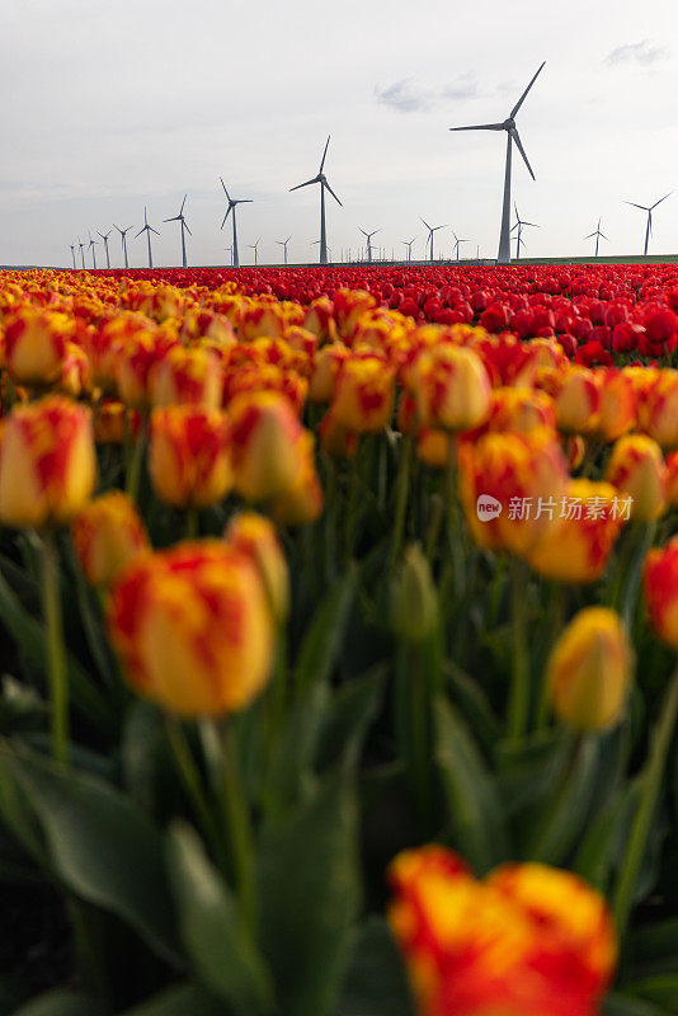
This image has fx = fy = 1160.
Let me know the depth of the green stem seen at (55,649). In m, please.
About 0.532 m from the camera.
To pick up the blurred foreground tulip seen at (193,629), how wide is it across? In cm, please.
My estimate is 5.6 cm.
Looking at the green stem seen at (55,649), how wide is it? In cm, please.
I'd put it at 0.8 cm.
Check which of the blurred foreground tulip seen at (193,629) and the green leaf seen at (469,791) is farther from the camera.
The green leaf, I'd say.
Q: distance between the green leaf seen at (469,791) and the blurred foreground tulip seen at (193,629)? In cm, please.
That's roughly 17.2 cm.
